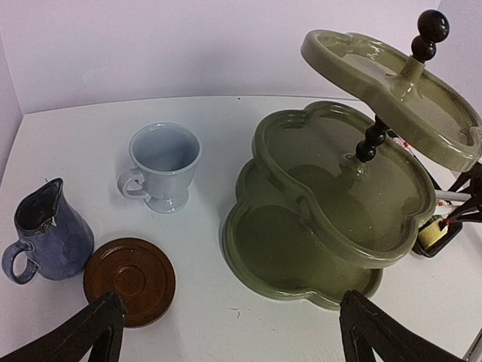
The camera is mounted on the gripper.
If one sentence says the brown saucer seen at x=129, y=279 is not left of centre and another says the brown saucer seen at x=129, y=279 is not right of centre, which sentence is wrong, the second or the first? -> the first
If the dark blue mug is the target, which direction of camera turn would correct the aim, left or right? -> left
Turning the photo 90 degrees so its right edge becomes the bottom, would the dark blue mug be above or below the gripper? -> above
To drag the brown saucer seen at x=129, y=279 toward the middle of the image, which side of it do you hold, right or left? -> right
